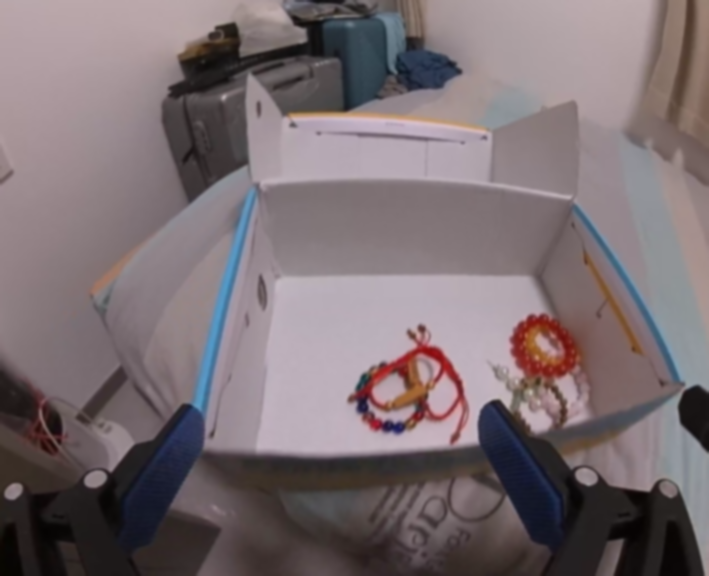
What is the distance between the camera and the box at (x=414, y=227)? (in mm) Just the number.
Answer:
345
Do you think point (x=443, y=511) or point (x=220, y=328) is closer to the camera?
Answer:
point (x=220, y=328)
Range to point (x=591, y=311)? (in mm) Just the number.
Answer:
295
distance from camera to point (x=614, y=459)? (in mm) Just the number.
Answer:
235
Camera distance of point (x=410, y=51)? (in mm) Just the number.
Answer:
1004
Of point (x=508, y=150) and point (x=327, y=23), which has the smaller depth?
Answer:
point (x=508, y=150)
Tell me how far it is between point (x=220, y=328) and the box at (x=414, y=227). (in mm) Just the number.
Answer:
224
